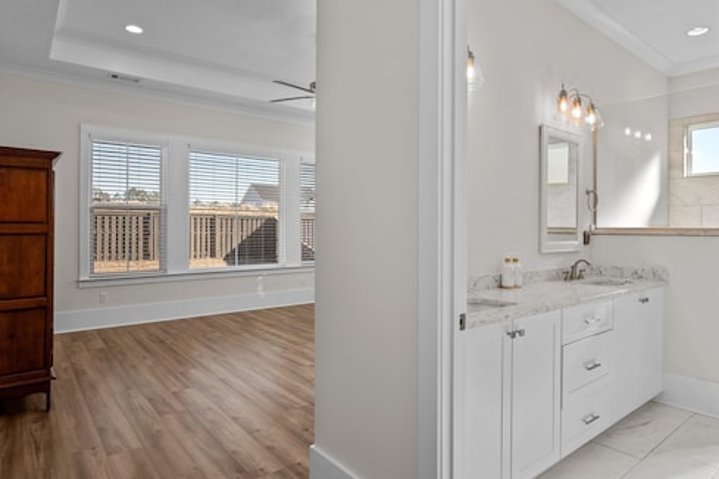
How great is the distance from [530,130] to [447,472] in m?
2.32

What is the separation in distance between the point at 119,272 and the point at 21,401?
2606 mm

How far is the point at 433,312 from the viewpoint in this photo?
1476 mm

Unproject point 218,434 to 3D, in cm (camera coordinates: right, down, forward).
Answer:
(-80, 111, 278)

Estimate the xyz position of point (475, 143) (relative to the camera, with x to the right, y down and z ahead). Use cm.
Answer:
(69, -57, 271)

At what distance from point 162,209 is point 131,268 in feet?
2.60

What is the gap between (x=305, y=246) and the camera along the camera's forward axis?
292 inches

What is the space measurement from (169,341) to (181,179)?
215 centimetres

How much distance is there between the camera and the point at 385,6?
164 cm

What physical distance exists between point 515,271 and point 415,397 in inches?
58.4

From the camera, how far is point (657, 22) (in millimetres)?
3659

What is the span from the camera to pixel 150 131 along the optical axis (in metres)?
5.82

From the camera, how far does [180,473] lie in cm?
234

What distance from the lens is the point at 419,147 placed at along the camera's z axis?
59.3 inches

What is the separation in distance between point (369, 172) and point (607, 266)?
8.55ft

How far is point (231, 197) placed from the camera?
6.58 m

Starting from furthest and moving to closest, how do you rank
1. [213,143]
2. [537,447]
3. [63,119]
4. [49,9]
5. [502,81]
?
[213,143], [63,119], [49,9], [502,81], [537,447]

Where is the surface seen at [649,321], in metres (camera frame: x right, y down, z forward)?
(1.88, 0.53, 2.96)

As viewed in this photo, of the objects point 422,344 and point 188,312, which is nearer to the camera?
point 422,344

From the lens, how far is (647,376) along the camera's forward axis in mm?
2958

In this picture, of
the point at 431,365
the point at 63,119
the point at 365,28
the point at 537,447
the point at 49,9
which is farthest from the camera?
the point at 63,119

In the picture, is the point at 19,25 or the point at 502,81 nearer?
the point at 502,81
